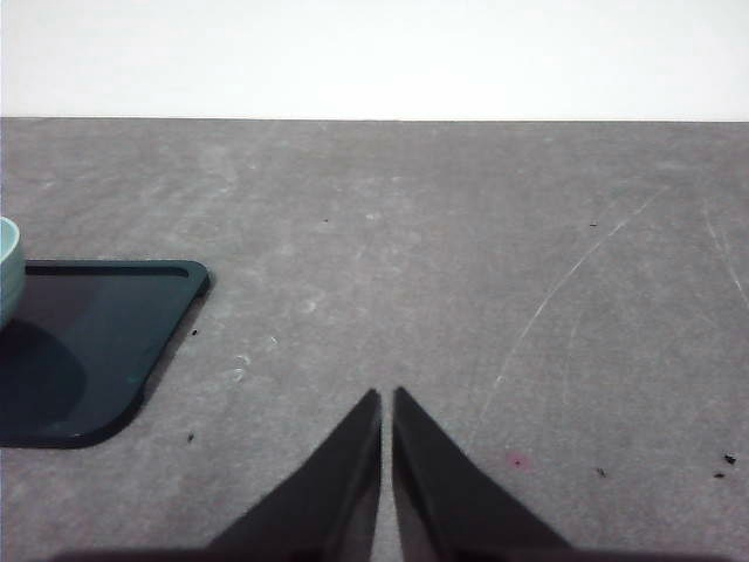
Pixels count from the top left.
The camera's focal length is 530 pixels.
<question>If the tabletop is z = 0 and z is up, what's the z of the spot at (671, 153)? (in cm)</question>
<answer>About 0.0 cm.</answer>
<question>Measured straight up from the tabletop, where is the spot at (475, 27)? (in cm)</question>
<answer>About 10.4 cm.</answer>
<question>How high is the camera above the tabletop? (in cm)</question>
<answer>About 20.9 cm.</answer>
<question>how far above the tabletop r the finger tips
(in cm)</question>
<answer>About 11.5 cm.</answer>
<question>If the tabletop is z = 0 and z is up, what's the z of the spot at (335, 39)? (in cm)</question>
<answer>About 9.2 cm.</answer>
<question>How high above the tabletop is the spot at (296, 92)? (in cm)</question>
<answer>About 3.3 cm.</answer>
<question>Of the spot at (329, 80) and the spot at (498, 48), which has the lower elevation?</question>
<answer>The spot at (329, 80).</answer>
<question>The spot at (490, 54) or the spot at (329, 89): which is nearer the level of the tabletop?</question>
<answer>The spot at (329, 89).</answer>
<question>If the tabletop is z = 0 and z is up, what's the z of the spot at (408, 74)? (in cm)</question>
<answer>About 5.4 cm.</answer>
